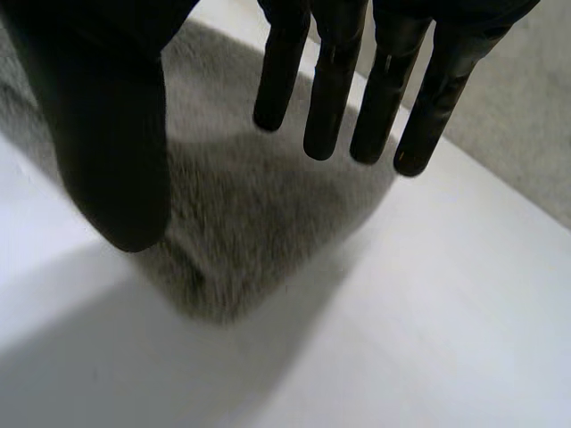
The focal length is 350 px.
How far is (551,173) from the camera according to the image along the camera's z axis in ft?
1.833

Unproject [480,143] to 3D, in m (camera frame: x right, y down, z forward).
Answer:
(0.339, -0.117, 0.598)

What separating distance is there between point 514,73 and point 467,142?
121mm

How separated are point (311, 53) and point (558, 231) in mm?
502

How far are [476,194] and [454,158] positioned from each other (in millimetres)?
87

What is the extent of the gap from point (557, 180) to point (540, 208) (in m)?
0.050

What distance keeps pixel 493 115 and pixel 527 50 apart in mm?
101

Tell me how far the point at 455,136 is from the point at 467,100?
6.3 cm

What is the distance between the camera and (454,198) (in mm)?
469

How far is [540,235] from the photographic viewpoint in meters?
0.504

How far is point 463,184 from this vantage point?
511 millimetres

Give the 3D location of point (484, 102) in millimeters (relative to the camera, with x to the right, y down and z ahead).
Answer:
(334, -179, 577)

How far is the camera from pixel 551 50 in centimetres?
51.3

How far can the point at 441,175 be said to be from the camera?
0.495 meters

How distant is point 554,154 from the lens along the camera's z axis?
0.549m

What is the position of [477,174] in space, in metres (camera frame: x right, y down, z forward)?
(0.313, -0.059, 0.560)

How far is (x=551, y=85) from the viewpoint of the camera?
0.525 meters

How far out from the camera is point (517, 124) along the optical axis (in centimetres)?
56.2
